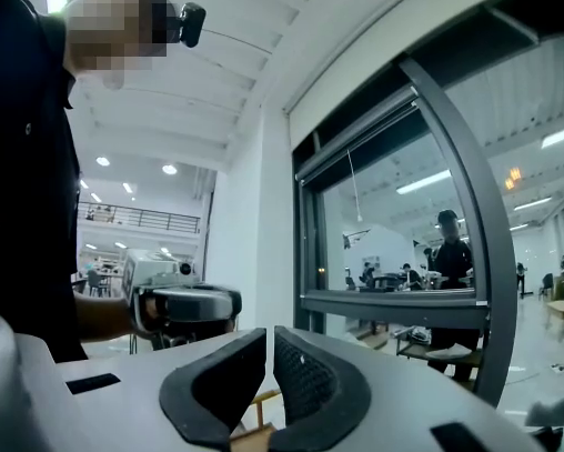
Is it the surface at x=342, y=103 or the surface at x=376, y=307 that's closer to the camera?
the surface at x=376, y=307

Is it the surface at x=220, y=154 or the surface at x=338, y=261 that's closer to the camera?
the surface at x=338, y=261

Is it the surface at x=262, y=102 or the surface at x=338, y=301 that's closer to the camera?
the surface at x=338, y=301

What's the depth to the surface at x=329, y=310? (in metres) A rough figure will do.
0.74 meters

